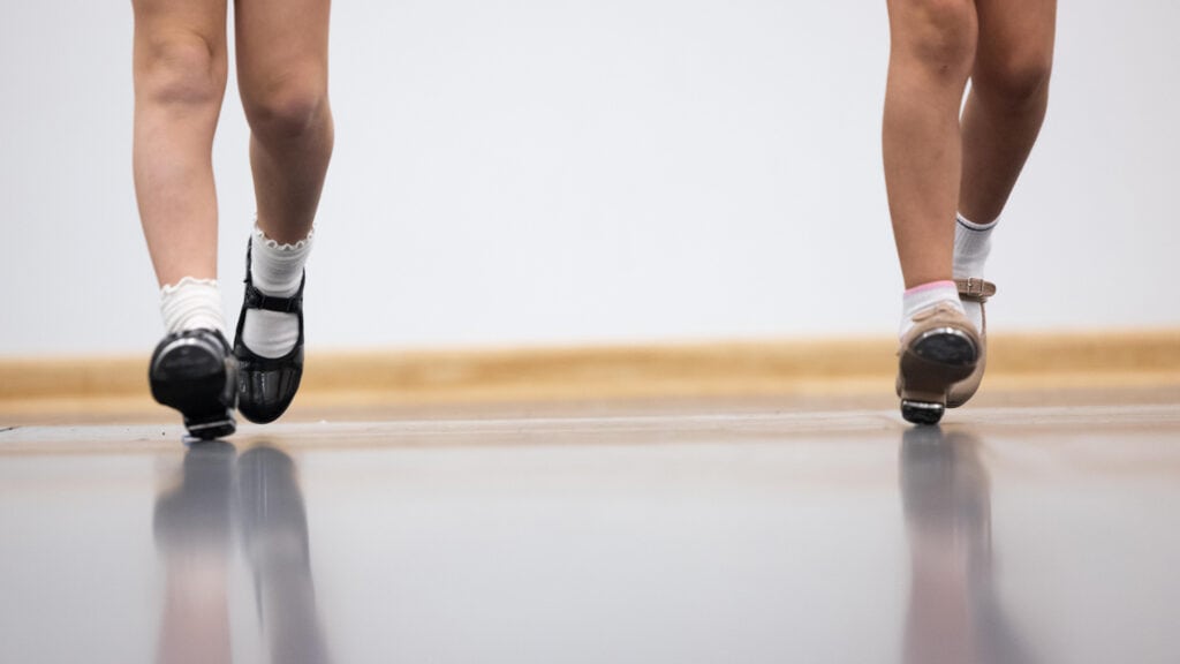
From one end to the other, the black patent leather shoe @ x=259, y=370 is roughly 0.18m.
The real width of the black patent leather shoe @ x=259, y=370 is roughly 0.07m.
The estimated depth of the white ankle sock @ x=277, y=284 from the camera is 1.89m.
The beige leather shoe @ x=977, y=375 has a depth from the camera of 1.88m.
